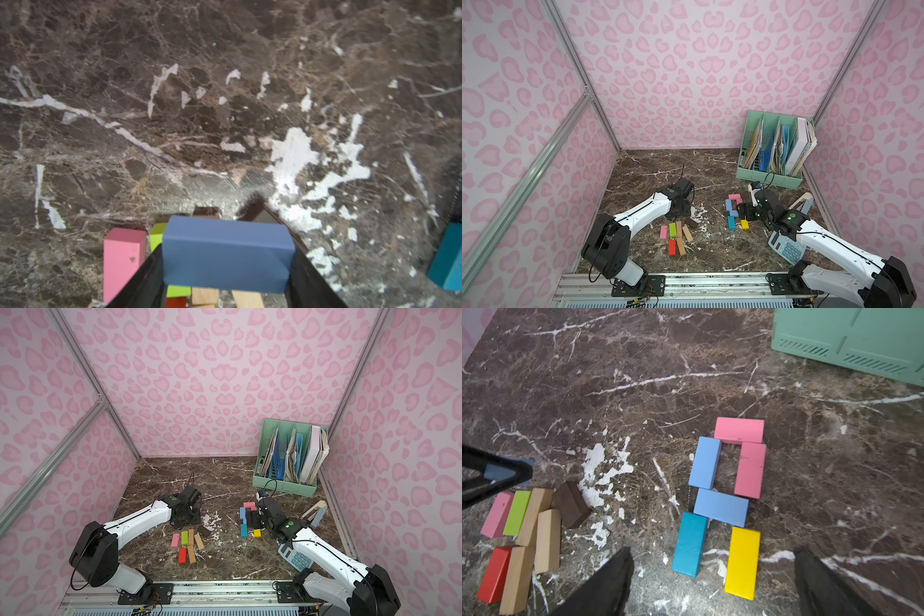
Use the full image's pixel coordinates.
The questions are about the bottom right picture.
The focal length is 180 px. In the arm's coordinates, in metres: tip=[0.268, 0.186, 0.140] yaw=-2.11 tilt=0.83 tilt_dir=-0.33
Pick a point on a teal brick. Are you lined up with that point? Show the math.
Teal brick: pixel (690, 544)
Going straight down, the gripper lands at: (736, 540)
Gap right in the picture: about -0.053 m
Gap up in the picture: about -0.005 m
Picture right, in the arm's axes = (cos(yaw), sin(yaw)) = (cos(-2.11), sin(-2.11)) = (-0.513, -0.858)
Picture up, in the arm's axes = (-sin(yaw), cos(yaw)) = (0.858, -0.513)
Move = gap right * picture right + gap up * picture up = -0.053 * (-0.513, -0.858) + (-0.005) * (0.858, -0.513) = (0.023, 0.048) m
Goal = tip + move = (0.268, 0.186) + (0.023, 0.048) = (0.291, 0.234) m
Distance to move = sqrt(0.023^2 + 0.048^2) = 0.053 m
Lined up (within 0.02 m)? 0.053 >= 0.02, so no
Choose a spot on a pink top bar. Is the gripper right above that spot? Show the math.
Pink top bar: pixel (739, 429)
Going straight down, the gripper lands at: (736, 540)
Gap right in the picture: about 0.009 m
Gap up in the picture: about 0.120 m
Picture right, in the arm's axes = (cos(yaw), sin(yaw)) = (cos(-2.11), sin(-2.11)) = (-0.513, -0.858)
Picture up, in the arm's axes = (-sin(yaw), cos(yaw)) = (0.858, -0.513)
Move = gap right * picture right + gap up * picture up = 0.009 * (-0.513, -0.858) + 0.120 * (0.858, -0.513) = (0.098, -0.069) m
Goal = tip + move = (0.268, 0.186) + (0.098, -0.069) = (0.366, 0.117) m
Distance to move = sqrt(0.098^2 + (-0.069)^2) = 0.120 m
Lined up (within 0.02 m)? 0.120 >= 0.02, so no
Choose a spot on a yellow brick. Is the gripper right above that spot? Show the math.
Yellow brick: pixel (742, 563)
Going straight down, the gripper lands at: (736, 540)
Gap right in the picture: about 0.006 m
Gap up in the picture: about -0.021 m
Picture right, in the arm's axes = (cos(yaw), sin(yaw)) = (cos(-2.11), sin(-2.11)) = (-0.513, -0.858)
Picture up, in the arm's axes = (-sin(yaw), cos(yaw)) = (0.858, -0.513)
Move = gap right * picture right + gap up * picture up = 0.006 * (-0.513, -0.858) + (-0.021) * (0.858, -0.513) = (-0.021, 0.006) m
Goal = tip + move = (0.268, 0.186) + (-0.021, 0.006) = (0.247, 0.192) m
Distance to move = sqrt((-0.021)^2 + 0.006^2) = 0.022 m
Lined up (within 0.02 m)? 0.022 >= 0.02, so no
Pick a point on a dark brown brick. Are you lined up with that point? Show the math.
Dark brown brick: pixel (571, 504)
Going straight down, the gripper lands at: (736, 540)
Gap right in the picture: about -0.228 m
Gap up in the picture: about 0.037 m
Picture right, in the arm's axes = (cos(yaw), sin(yaw)) = (cos(-2.11), sin(-2.11)) = (-0.513, -0.858)
Picture up, in the arm's axes = (-sin(yaw), cos(yaw)) = (0.858, -0.513)
Move = gap right * picture right + gap up * picture up = -0.228 * (-0.513, -0.858) + 0.037 * (0.858, -0.513) = (0.149, 0.177) m
Goal = tip + move = (0.268, 0.186) + (0.149, 0.177) = (0.417, 0.363) m
Distance to move = sqrt(0.149^2 + 0.177^2) = 0.231 m
Lined up (within 0.02 m)? 0.231 >= 0.02, so no
